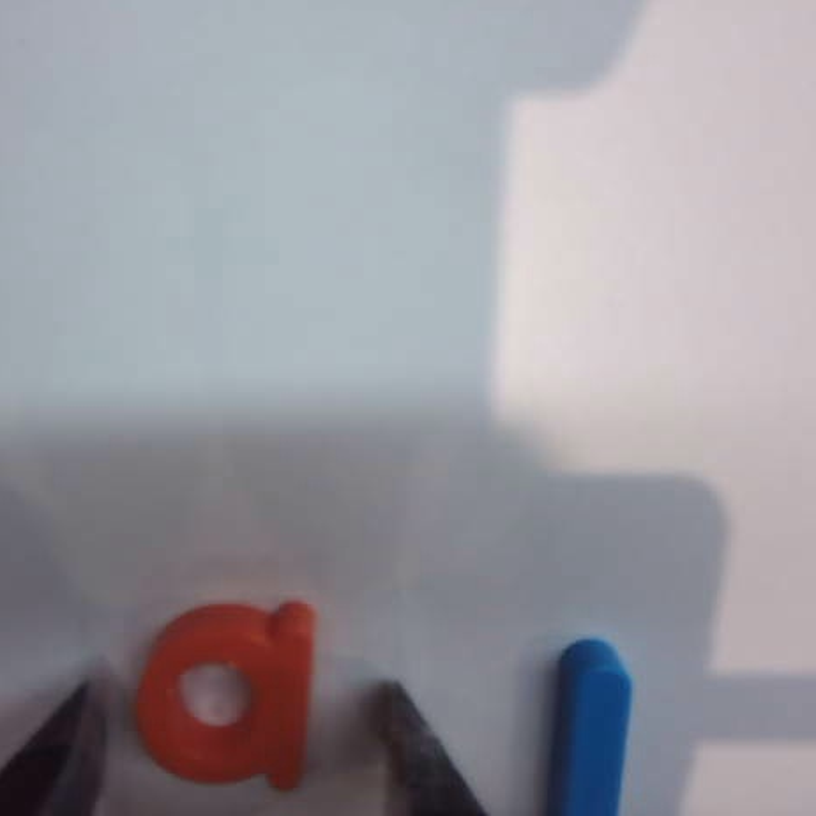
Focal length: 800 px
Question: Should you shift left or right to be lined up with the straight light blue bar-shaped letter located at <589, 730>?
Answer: Right.

